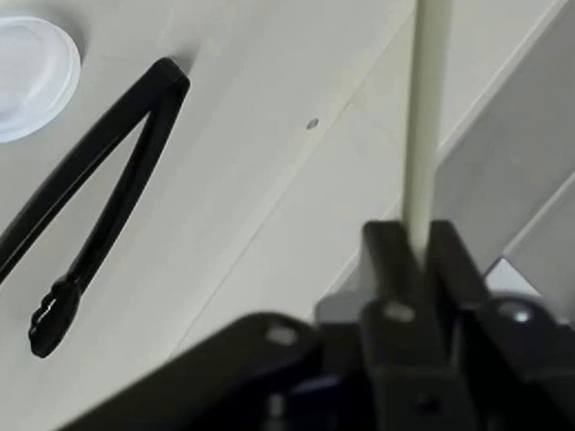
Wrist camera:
**Question:** how far away is the surface at x=456, y=309 from the camera in this shot
A rough figure will do.
**Answer:** The depth is 13 centimetres.

**Question:** What depth does the camera see the surface at x=279, y=240 at? A rough figure will do.
**Answer:** Roughly 90 centimetres from the viewpoint.

**Question:** How much distance separates the camera from the surface at x=538, y=336? A rough figure will do.
**Answer:** About 12 centimetres from the camera.

**Question:** If I'm looking through this camera, how far away is the surface at x=304, y=113? A rough figure will do.
**Answer:** About 78 centimetres from the camera.

**Question:** Would you say the surface at x=166, y=116 sits under 26 centimetres away from the camera? True or false?
**Answer:** false

**Question:** Is the surface at x=344, y=167 less than 100 centimetres away from where the picture was taken? True or false?
**Answer:** true

**Question:** Estimate, in the real 3D scene, the distance from the surface at x=46, y=377 to the surface at x=166, y=116. A rough figure will do.
**Answer:** Close to 36 centimetres.

